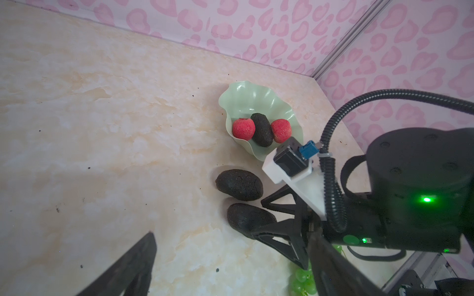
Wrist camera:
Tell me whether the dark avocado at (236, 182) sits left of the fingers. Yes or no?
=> No
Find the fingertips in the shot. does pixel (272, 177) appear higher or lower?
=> In the shot, pixel (272, 177) appears higher than the fingertips.
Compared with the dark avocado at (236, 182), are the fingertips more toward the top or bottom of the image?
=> The fingertips are closer to the bottom edge than the dark avocado at (236, 182).
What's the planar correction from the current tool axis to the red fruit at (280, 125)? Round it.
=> To center the red fruit at (280, 125) on the tool axis, the gripper moves 13 centimetres right and 5 centimetres down.
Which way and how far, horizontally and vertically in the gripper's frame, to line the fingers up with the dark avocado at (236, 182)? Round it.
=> The gripper should go 1 centimetre right and 10 centimetres down.
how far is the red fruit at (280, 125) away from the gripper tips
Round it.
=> Approximately 35 centimetres.
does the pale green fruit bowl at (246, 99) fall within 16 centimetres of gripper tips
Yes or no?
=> No
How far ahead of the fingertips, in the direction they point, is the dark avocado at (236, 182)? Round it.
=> Roughly 18 centimetres ahead of the tips.
